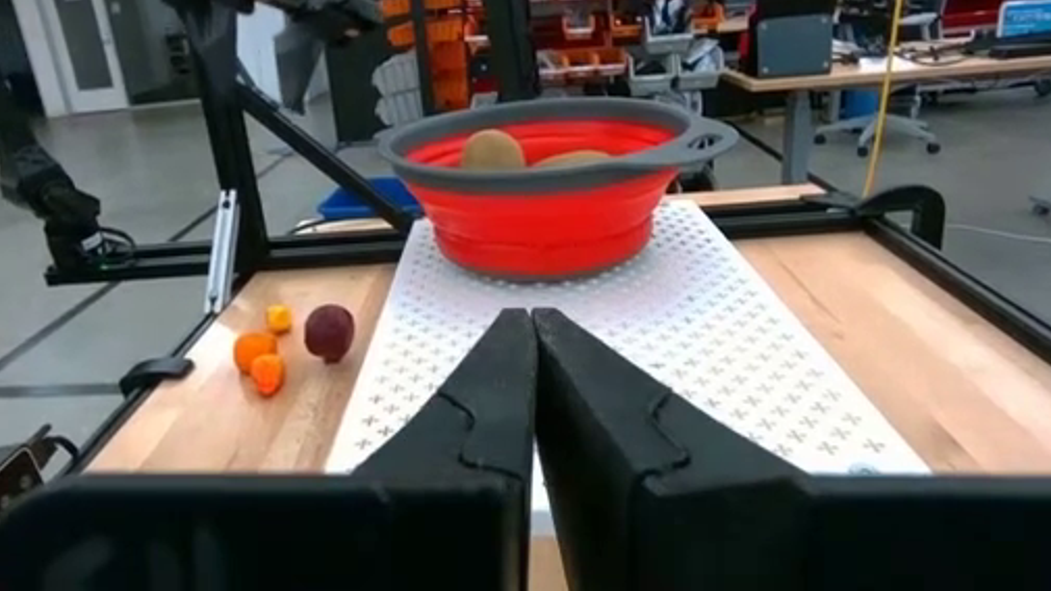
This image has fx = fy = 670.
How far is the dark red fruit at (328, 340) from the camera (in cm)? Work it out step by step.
Physical span ≈ 5.2 cm
Opposite edges: (328, 304), (328, 363)
Span in the image = 363 − 304 = 59 px
Distance = focal length × physical span / span in the image = 670 × 5.2 / 59 = 59.1 cm
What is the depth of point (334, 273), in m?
0.816
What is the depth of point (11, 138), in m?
0.785
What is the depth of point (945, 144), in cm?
421.4
